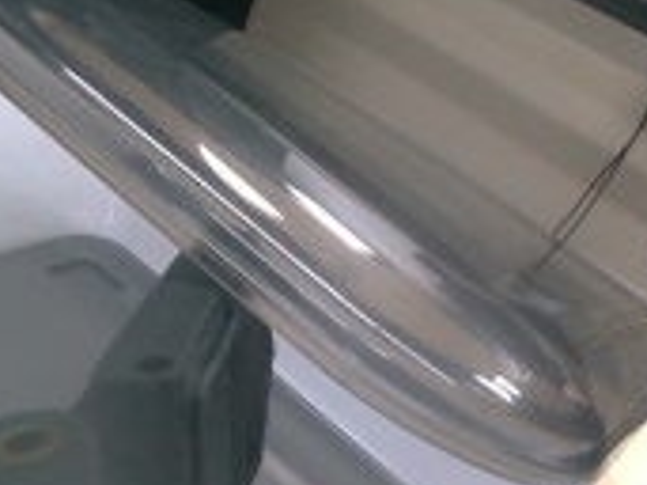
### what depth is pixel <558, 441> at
About 0.077 meters

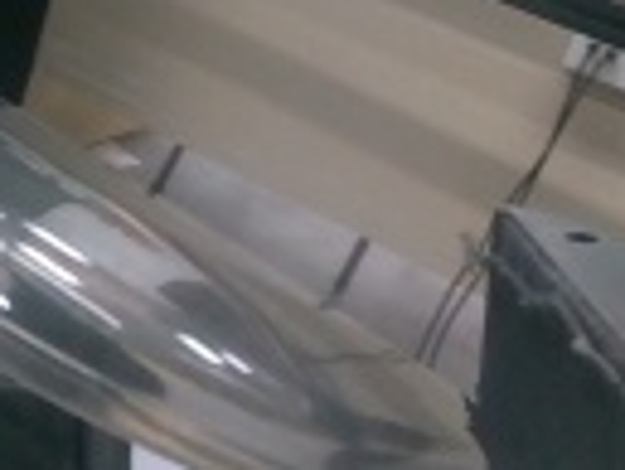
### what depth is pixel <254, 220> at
About 2.050 meters

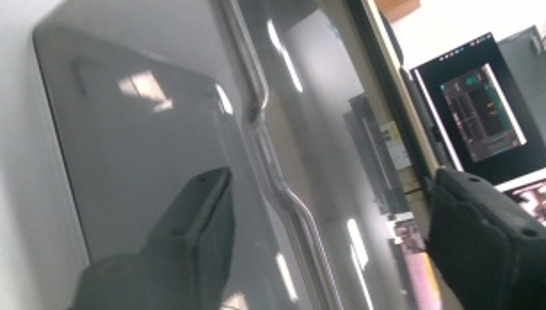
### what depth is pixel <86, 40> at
About 0.183 meters

